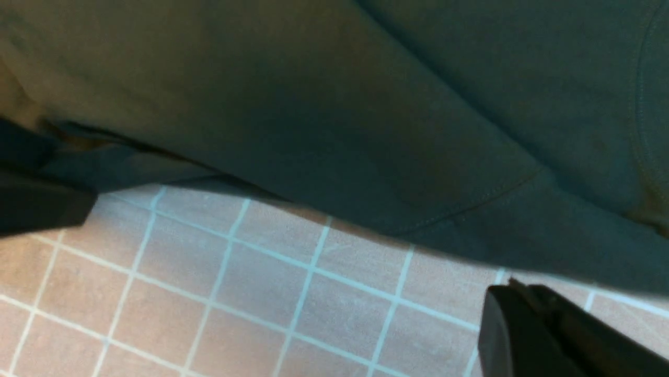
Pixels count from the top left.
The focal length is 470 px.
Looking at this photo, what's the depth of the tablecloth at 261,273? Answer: 26.8 centimetres.
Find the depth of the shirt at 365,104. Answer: 24.6 centimetres.
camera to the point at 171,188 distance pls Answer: 27.7 centimetres.
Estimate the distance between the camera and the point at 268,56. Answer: 24.8 centimetres.
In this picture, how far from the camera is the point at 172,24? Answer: 25.6 centimetres.
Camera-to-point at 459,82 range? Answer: 25.8 centimetres.
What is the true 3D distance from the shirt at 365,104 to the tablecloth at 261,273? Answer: 11.0 centimetres.
